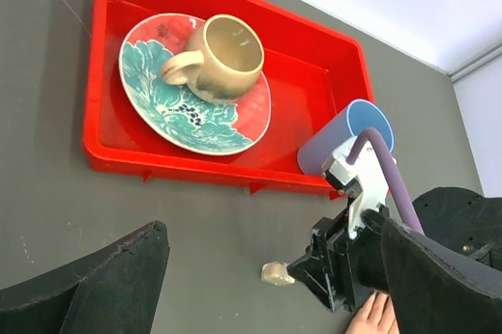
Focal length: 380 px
Turned a quarter turn counterclockwise, would the smooth blue cup sit above the tan glazed mug in the picture?
Answer: yes
Of the two ends of the x-interval covering the tan glazed mug and the smooth blue cup, which, left or right, is set by the smooth blue cup?
Answer: right
